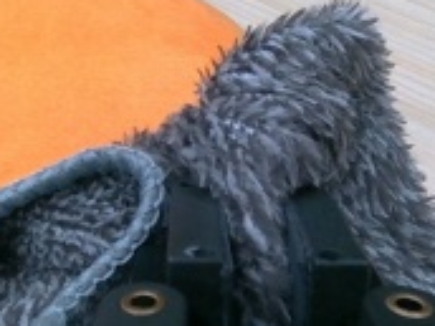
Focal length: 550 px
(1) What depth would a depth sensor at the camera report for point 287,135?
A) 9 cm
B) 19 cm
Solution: A
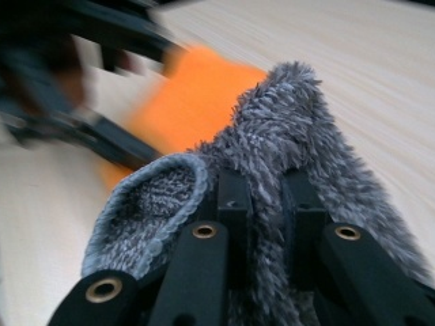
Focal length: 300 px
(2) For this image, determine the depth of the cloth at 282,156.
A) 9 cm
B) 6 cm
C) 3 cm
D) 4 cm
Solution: A
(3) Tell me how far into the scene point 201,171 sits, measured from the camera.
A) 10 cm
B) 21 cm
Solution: A
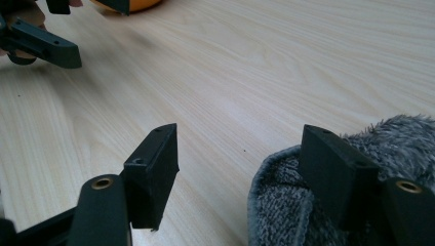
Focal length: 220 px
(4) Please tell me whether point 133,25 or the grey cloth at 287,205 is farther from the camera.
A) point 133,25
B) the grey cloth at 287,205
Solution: A
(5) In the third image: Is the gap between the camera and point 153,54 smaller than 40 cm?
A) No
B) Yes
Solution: B
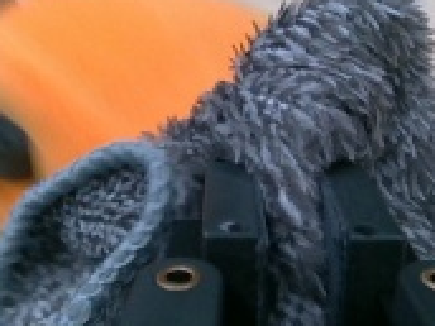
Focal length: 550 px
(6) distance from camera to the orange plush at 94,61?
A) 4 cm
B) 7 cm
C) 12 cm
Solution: C
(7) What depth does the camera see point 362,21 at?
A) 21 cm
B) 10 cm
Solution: B
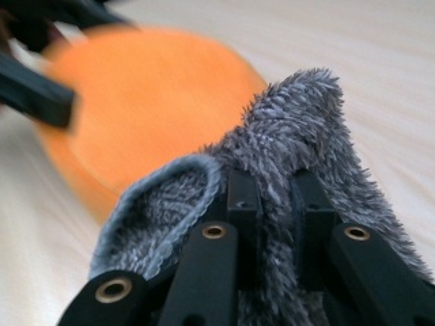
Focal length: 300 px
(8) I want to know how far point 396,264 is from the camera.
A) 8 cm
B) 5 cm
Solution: B
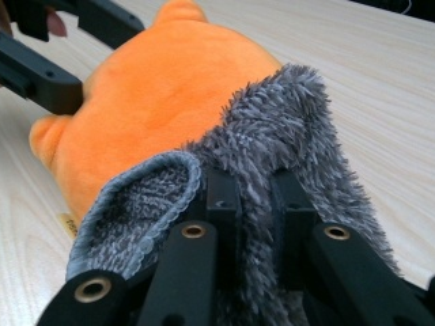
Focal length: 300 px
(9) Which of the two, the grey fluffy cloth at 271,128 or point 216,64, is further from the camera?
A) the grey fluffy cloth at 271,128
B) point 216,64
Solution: B
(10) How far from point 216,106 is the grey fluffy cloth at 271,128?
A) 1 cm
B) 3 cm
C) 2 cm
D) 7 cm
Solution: B
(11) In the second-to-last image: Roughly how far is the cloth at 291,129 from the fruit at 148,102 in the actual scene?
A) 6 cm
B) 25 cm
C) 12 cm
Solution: A
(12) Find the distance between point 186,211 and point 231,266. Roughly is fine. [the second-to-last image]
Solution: 4 cm
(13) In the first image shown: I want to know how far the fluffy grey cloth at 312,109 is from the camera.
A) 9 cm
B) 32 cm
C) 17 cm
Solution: A
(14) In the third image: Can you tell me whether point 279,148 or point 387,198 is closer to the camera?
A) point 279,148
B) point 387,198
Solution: B
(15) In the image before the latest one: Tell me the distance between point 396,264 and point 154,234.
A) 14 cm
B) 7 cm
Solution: B
